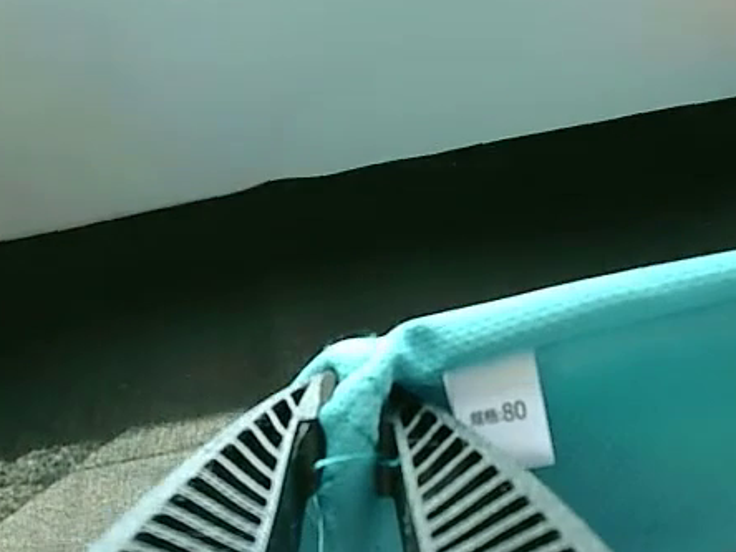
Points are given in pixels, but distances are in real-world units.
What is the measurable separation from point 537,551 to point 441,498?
16 mm

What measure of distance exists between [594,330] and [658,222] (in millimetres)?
462

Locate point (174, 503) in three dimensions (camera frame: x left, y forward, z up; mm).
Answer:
(25, 99, -30)

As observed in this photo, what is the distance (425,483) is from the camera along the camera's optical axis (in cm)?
10.6

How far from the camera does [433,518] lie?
97 mm

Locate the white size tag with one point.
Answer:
[499,408]

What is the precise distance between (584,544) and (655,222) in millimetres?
522

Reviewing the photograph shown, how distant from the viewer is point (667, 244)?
54.6cm

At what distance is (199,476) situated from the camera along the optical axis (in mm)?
104

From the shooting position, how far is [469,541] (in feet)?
0.297

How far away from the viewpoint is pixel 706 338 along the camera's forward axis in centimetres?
14.3

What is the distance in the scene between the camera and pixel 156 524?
0.308 feet

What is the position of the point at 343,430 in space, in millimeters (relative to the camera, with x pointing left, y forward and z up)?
(4, 126, -26)

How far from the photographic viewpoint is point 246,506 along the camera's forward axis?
100 mm
